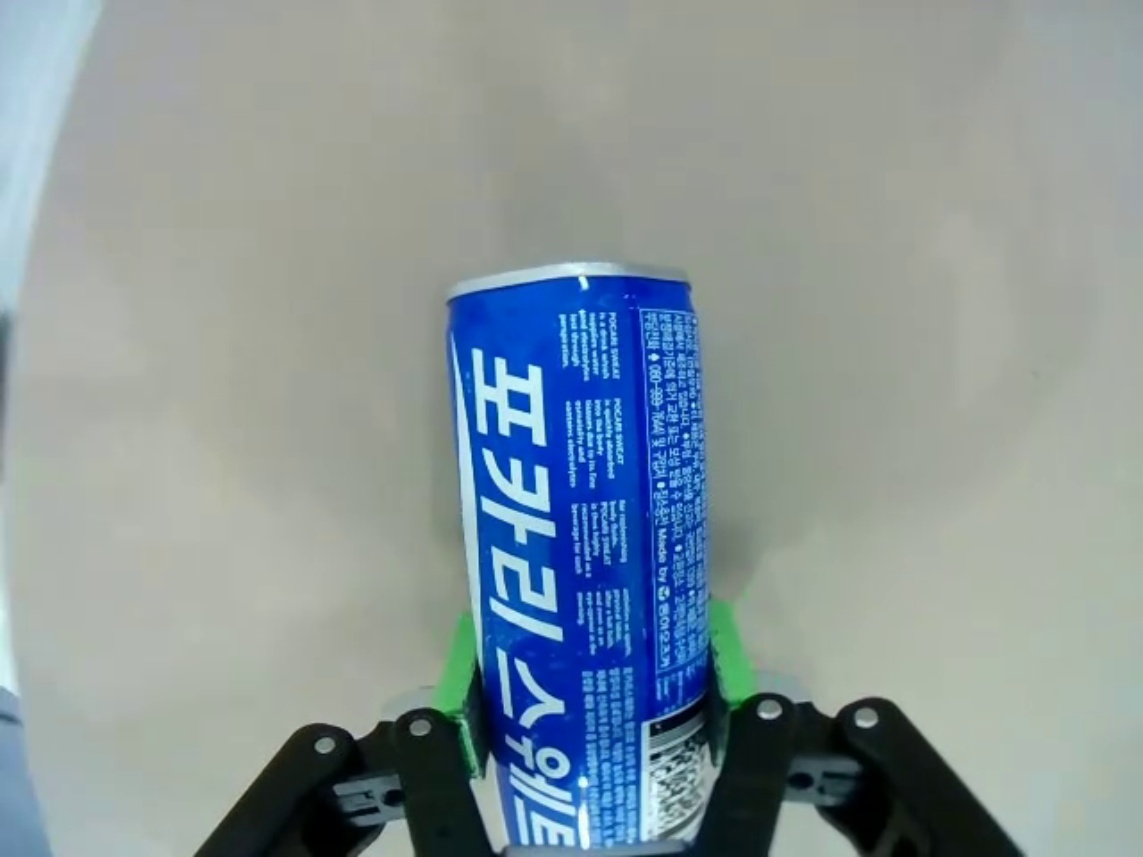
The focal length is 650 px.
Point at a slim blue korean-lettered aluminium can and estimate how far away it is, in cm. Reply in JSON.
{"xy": [574, 357], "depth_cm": 9.8}
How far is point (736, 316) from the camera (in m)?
0.15
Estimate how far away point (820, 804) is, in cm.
9.5
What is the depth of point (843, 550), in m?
0.16
